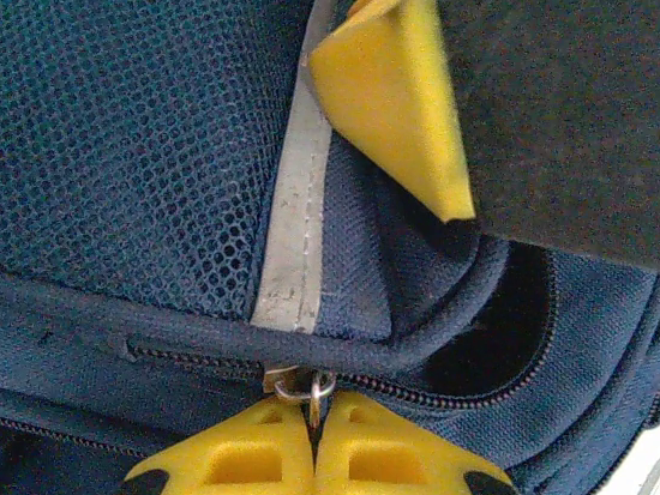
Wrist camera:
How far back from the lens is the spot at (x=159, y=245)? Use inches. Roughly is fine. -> Roughly 3 in.
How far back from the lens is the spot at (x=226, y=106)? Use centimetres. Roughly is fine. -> 8 cm or so.
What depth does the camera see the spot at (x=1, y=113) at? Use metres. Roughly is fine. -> The spot at (x=1, y=113) sits about 0.08 m away.
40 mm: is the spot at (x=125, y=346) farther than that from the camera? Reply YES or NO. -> YES
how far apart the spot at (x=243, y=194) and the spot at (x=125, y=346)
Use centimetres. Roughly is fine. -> Close to 3 cm.
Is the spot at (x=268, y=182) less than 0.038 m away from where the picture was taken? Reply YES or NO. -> NO
